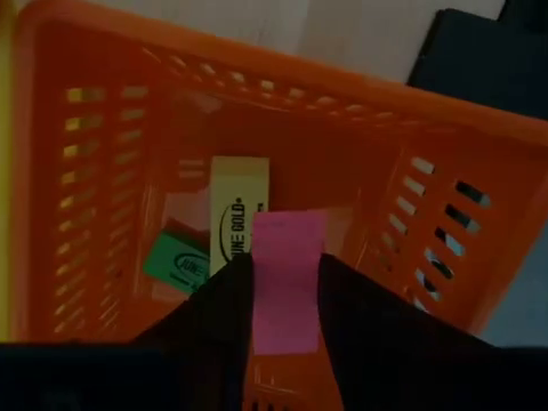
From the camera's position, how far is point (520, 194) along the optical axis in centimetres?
8.5

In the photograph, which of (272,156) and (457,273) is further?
(272,156)

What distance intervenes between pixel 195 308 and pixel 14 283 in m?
0.06

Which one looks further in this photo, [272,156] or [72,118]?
[272,156]

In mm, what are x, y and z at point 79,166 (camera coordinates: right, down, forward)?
(-56, -11, 102)

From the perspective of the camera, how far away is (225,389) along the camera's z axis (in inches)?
2.37

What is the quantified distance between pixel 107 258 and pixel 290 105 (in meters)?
0.09

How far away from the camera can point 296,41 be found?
0.416 ft

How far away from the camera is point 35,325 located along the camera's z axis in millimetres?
105

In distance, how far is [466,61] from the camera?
0.401ft

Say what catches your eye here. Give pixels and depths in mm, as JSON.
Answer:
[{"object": "yellow eraser", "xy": [238, 211], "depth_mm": 130}, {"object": "orange bin", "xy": [481, 194], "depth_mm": 98}, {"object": "green eraser", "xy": [178, 262], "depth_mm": 142}, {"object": "pink eraser", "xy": [285, 280], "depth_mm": 108}]

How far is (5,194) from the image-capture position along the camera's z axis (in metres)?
0.08

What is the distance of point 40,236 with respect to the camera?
3.74 inches

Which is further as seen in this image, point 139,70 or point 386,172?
point 386,172

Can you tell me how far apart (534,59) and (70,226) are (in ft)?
0.51

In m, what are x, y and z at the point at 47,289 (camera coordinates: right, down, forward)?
(-0.067, 0.025, 0.105)

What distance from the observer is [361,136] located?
0.13m

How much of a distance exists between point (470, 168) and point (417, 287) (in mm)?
38
